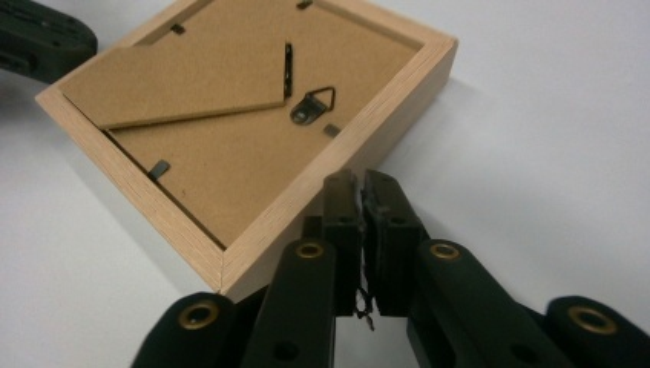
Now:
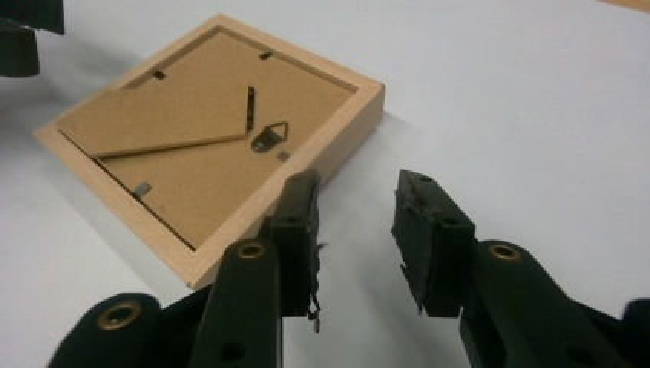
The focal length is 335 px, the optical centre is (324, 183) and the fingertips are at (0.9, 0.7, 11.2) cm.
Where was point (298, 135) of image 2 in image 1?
[348, 104]
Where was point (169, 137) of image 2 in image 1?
[191, 104]
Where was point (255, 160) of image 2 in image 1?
[295, 134]
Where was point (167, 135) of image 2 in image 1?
[189, 102]
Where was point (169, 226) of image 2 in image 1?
[192, 216]
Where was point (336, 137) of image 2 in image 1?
[398, 107]
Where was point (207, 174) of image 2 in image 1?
[237, 151]
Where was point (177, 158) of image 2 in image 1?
[200, 131]
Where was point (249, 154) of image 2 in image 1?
[288, 126]
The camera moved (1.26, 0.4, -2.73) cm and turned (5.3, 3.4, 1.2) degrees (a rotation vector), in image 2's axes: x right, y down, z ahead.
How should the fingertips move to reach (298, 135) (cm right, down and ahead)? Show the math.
Same point in image 1: (348, 104)
Lens distortion: small
Corrected for the turn = (348, 104) rotated by (-5.3, -3.4, -1.2) degrees = (327, 136)
Parallax in x = 327 - 298 = 29 px
Pixels from centre = 327 - 324 = 3 px
Depth = (focal length * move right - pixels from centre * move ahead) / parallax = (335 * 1.26 - 3 * (-2.73)) / 29 = (422.1 - (-8.19)) / 29 = 430.29 / 29 = 14.8 cm
Right of the camera = (x - centre x) * depth / focal length = (298 - 324) * 14.8 / 335 = -1.1 cm
Down from the camera = (y - centre y) * depth / focal length = (135 - 183) * 14.8 / 335 = -2.1 cm
Offset = (right, down, depth) - fingertips = (-1.1, -2.1, 14.8) - (0.9, 0.7, 11.2) = (-2.0, -2.8, 3.6) cm
Is that point where the fingertips would close? no
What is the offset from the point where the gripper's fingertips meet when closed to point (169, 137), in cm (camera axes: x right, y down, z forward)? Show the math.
Same point in image 1: (191, 104)
Lens distortion: small
Corrected for the turn = (191, 104) rotated by (-5.3, -3.4, -1.2) degrees = (169, 138)
Parallax in y = 138 - 137 = 1 px, too small to triangulate
Depth ≈ 14.7 cm
Right of the camera = (x - centre x) * depth / focal length = (169 - 324) * 14.7 / 335 = -6.8 cm
Down from the camera = (y - centre y) * depth / focal length = (137 - 183) * 14.7 / 335 = -2.0 cm
Offset = (right, down, depth) - fingertips = (-6.8, -2.0, 14.7) - (0.9, 0.7, 11.2) = (-7.7, -2.7, 3.5) cm
Is that point where the fingertips would close? no
